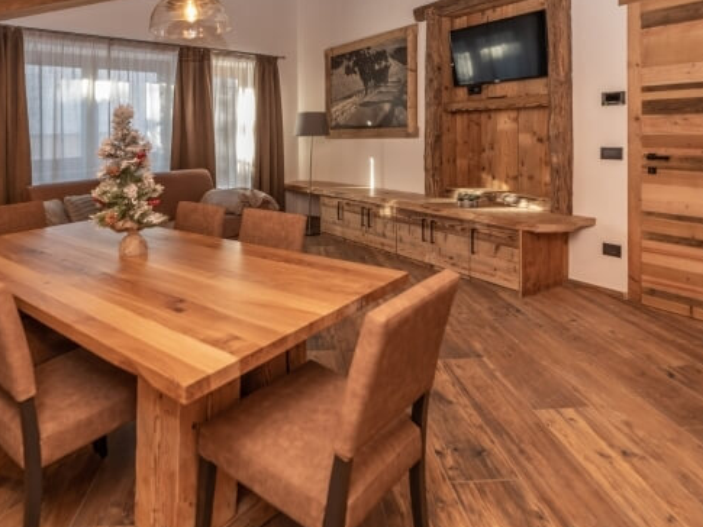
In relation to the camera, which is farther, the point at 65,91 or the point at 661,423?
the point at 65,91

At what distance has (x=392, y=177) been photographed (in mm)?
6680

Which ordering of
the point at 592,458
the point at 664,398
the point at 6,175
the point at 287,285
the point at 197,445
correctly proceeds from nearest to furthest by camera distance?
the point at 197,445 < the point at 287,285 < the point at 592,458 < the point at 664,398 < the point at 6,175

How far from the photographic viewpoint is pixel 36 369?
1.77 meters

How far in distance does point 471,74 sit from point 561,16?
1062 millimetres

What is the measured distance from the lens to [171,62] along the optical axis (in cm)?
619

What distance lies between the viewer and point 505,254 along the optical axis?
472cm

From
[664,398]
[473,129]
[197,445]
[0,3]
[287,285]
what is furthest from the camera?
[473,129]

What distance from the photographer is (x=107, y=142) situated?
2.27 metres

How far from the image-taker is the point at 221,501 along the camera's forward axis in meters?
1.66

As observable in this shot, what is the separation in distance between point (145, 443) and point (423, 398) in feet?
2.56

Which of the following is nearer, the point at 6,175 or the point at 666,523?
the point at 666,523

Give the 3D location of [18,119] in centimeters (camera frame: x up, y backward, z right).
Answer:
(131, -483, -303)

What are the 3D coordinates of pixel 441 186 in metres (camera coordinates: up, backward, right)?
(0.81, -6.02, 0.91)

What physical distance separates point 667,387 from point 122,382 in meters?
2.59

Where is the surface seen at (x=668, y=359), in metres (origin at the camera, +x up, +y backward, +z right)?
(-0.53, -3.32, 1.74)

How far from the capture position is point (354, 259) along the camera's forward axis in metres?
5.71

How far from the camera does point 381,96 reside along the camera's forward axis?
258 inches

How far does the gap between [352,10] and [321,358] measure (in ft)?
16.9

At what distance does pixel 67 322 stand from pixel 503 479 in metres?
1.61

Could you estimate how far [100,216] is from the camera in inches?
90.6

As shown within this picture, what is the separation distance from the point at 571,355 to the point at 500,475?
4.66 ft

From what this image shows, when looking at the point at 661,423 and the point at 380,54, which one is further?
the point at 380,54
